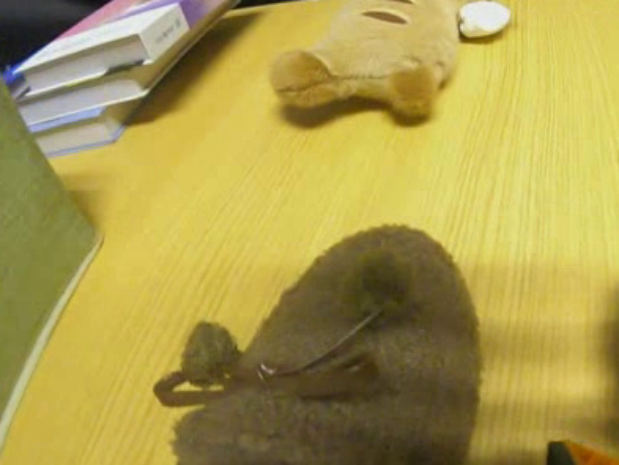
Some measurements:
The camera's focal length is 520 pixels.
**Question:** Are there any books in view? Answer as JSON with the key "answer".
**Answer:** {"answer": "yes"}

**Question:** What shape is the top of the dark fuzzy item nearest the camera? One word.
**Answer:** Rounded

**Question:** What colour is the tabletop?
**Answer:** The tabletop is yellow.

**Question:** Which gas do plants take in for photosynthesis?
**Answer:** Plants take in carbon dioxide for photosynthesis.

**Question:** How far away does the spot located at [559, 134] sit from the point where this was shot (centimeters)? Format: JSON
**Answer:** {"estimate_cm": 29.3}

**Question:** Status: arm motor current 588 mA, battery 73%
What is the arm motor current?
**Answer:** The arm motor current is 588 mA.

